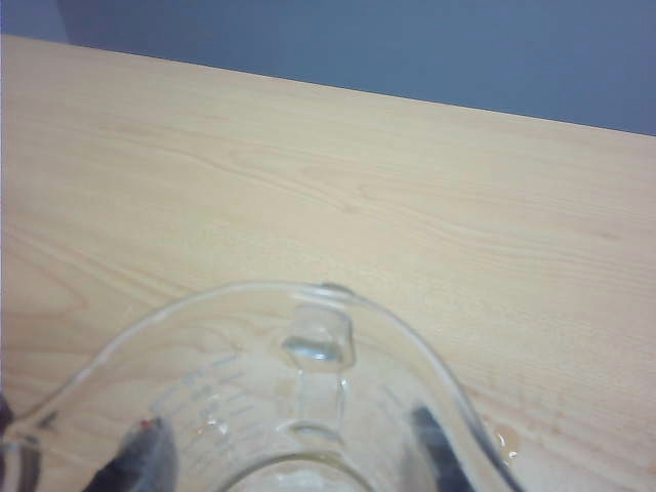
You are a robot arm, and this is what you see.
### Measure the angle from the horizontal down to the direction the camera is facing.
around 37 deg

